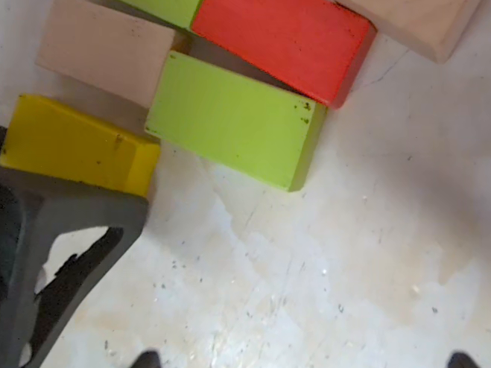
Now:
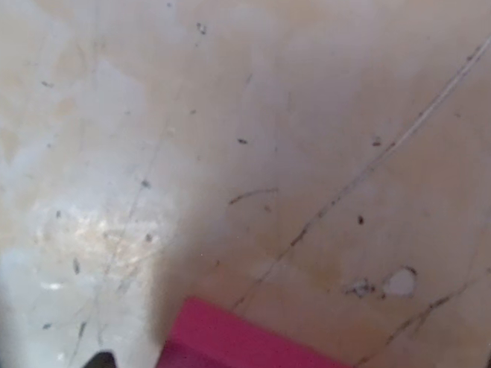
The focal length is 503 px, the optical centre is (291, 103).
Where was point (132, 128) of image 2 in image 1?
[290, 355]
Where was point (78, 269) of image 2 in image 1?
out of view
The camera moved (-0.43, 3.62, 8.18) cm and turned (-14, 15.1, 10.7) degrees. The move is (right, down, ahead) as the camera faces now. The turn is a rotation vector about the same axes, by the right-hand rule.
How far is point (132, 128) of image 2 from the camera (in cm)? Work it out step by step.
Match in image 1: (290, 355)
Lens distortion: small, but non-square pixels can throw off triangulation
Depth by eye ≈ 10.4 cm
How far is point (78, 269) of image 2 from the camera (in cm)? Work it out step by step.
Match in image 1: out of view, so can't triangulate
Depth by eye ≈ 10.9 cm
